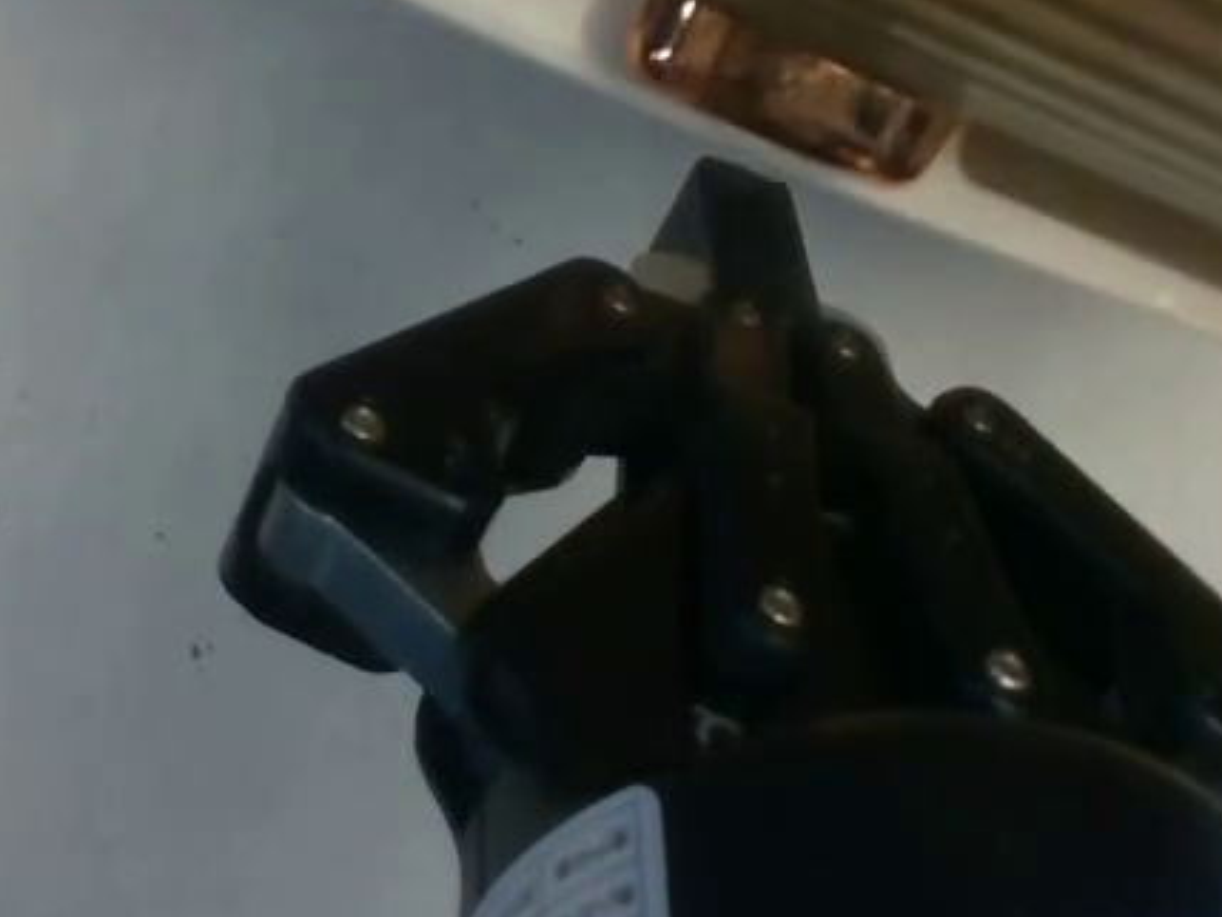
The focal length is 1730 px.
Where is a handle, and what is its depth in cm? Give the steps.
Location: (790, 84)
Edge pixels: (637, 24), (937, 155)
Apparent size = √((937 - 637)² + (155 - 24)²) = 327 px
Real size ≈ 4.7 cm
Depth = focal length · real size / apparent size = 1730 · 4.7 / 327 = 24.9 cm
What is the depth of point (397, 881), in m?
0.45
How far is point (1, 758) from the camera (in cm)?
41.6
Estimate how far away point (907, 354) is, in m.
0.41
